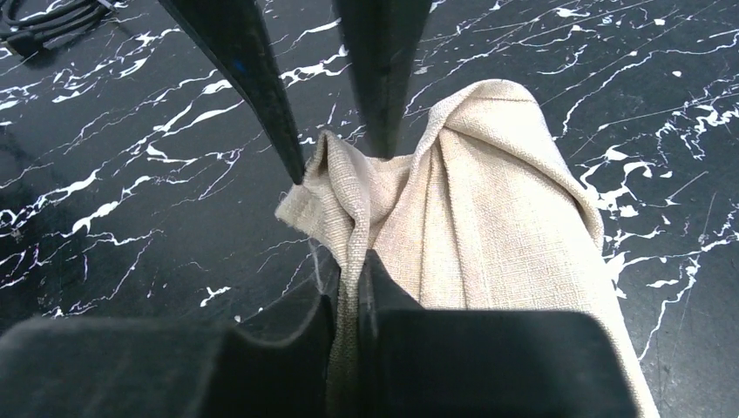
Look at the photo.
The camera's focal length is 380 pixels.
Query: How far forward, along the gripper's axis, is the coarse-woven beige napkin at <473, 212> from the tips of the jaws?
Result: Roughly 2.7 cm
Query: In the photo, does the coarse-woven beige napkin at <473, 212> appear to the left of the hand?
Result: No
